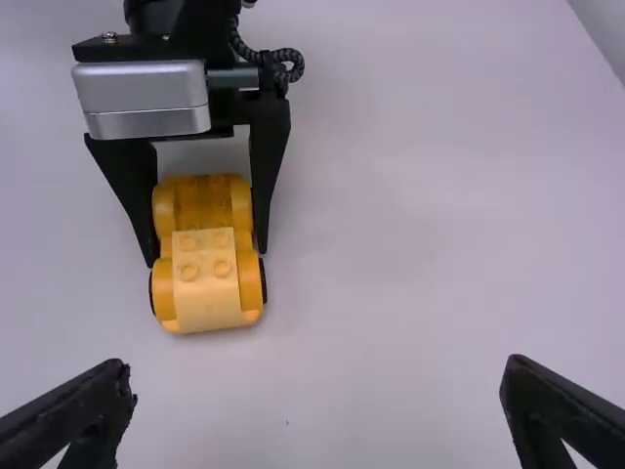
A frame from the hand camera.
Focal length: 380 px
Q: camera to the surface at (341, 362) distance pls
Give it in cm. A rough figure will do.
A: It's 22 cm away.
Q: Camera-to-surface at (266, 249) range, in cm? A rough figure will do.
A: Close to 24 cm.
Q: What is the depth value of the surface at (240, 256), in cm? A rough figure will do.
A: Around 20 cm.
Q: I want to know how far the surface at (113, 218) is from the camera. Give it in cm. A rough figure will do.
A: Roughly 24 cm from the viewpoint.
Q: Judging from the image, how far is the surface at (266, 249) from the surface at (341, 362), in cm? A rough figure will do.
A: That's roughly 8 cm.
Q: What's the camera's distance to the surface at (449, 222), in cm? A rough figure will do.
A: I'd estimate 27 cm.
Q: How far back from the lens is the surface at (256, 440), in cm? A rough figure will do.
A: The surface at (256, 440) sits about 19 cm away.
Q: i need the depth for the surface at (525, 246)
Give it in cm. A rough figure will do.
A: 27 cm or so.
